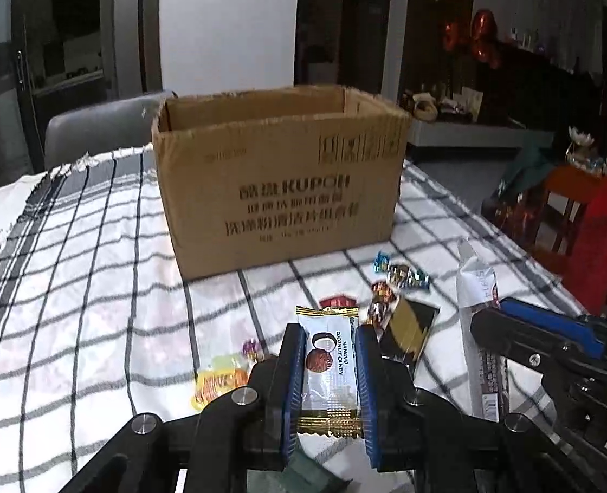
<question>Give me the range from the camera to the silver coconut candy packet. (Unit: inches)</question>
<answer>4.1 in</answer>
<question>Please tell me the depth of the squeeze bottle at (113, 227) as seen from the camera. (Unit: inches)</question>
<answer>No squeeze bottle in view, so I can't say.</answer>
<question>Locate a checked tablecloth and estimate the distance from the camera (inches).</question>
<answer>(79, 293), 11.7 in</answer>
<question>Find the distance between the open cardboard box at (279, 185) and the camera. (Unit: inches)</question>
<answer>11.2 in</answer>
<question>How far back from the lens is point (328, 107), in inches?</question>
<answer>15.7 in</answer>
